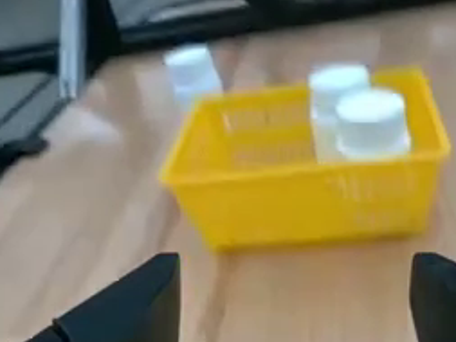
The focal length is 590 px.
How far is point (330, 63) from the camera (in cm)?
56.5
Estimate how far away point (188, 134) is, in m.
0.370
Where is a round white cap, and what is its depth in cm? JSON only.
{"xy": [336, 80], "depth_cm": 34.6}
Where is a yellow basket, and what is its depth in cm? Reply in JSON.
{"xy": [260, 197], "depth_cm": 31.9}
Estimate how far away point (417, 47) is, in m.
0.553
